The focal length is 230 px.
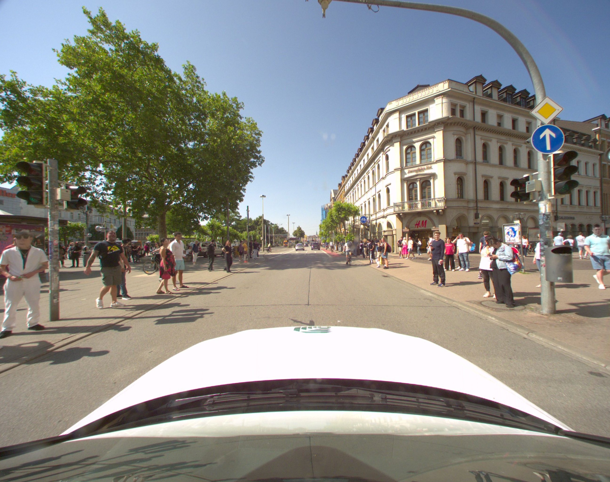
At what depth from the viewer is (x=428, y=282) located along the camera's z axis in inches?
334

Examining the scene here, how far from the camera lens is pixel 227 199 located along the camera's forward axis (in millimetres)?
24428

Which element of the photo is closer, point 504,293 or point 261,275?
point 504,293

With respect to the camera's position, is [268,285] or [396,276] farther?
[396,276]

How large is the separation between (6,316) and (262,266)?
10.5 m

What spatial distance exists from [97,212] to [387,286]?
332 feet

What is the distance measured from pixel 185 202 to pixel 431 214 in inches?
917

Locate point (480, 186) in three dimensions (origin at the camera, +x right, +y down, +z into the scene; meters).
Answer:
(17.60, -5.42, 23.45)

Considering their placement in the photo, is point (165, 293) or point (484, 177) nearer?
point (165, 293)

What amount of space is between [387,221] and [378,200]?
4.71 m

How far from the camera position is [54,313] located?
4777mm

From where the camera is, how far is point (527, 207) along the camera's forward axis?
85.1 ft

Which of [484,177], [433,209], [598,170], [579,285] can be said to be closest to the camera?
[579,285]

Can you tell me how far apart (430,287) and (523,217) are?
68.3 ft

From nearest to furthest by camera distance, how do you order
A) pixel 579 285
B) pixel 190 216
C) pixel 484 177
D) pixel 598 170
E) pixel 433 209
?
pixel 579 285 → pixel 190 216 → pixel 433 209 → pixel 484 177 → pixel 598 170

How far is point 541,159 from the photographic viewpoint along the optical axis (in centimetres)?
472

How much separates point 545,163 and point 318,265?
11780mm

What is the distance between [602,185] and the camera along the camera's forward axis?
104ft

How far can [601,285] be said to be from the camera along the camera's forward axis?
21.4 feet

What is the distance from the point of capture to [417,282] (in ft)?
28.4

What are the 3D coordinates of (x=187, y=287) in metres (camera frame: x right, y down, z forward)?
(-4.30, 1.65, 8.06)

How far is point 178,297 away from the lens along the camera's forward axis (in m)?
6.77

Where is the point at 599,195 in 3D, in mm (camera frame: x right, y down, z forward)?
(39773, -6020, 31293)
